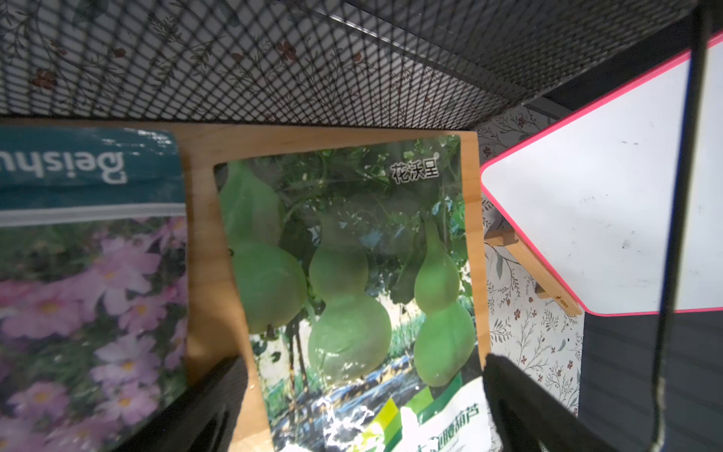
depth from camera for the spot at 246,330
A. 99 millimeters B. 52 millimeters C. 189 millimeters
A
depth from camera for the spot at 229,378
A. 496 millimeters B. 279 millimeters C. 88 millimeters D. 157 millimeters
C
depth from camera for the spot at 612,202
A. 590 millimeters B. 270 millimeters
B
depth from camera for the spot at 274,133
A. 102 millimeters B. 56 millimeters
A
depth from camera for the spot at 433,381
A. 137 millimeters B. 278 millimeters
A
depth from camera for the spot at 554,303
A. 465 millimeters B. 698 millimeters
A
